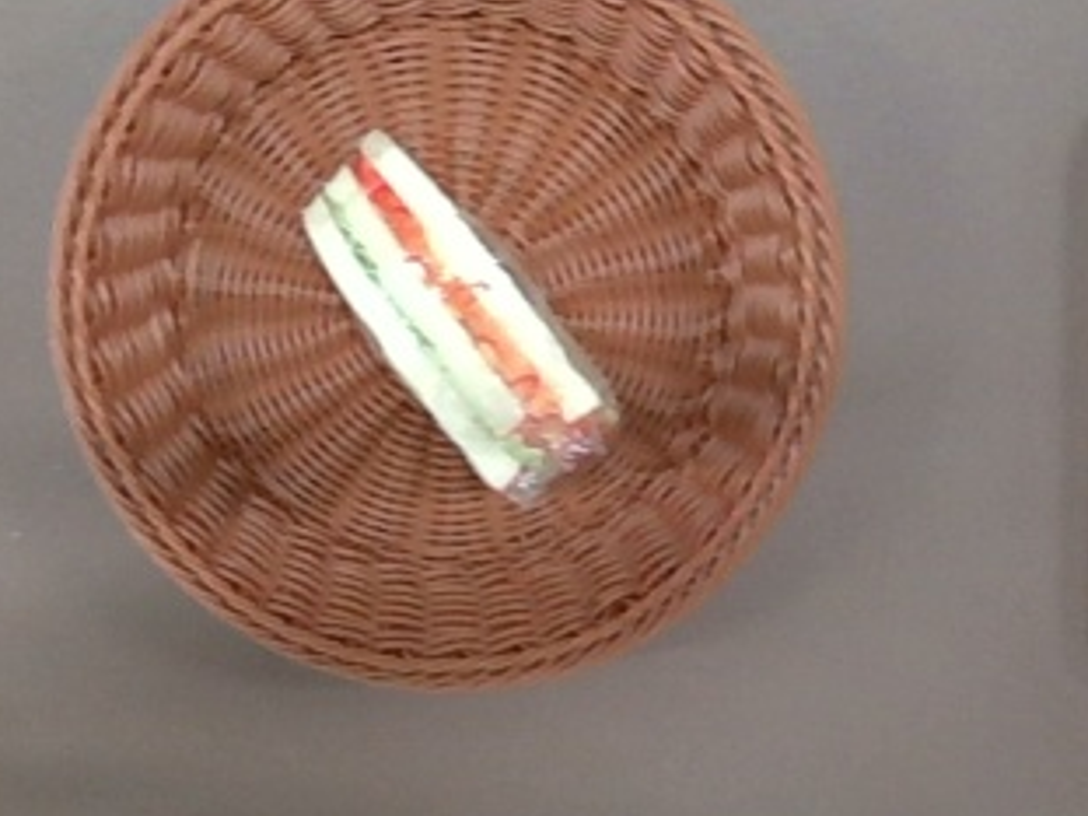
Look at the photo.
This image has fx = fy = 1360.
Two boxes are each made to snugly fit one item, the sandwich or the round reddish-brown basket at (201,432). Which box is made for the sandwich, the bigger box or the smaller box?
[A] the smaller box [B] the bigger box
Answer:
[A] the smaller box
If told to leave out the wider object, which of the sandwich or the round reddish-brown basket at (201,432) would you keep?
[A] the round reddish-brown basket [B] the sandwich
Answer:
[B] the sandwich
